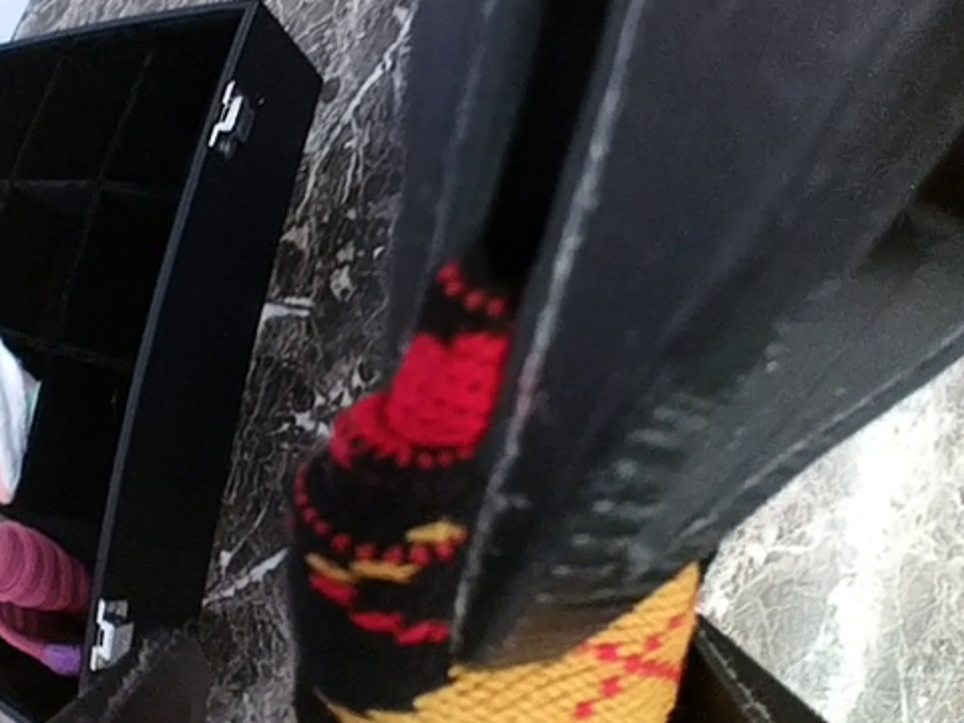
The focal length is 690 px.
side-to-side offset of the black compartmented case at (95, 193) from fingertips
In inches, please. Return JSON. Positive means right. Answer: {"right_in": -6.5}
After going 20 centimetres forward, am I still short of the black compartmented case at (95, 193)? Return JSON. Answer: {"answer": true}
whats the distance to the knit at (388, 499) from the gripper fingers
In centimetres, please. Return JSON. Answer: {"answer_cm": 5.9}
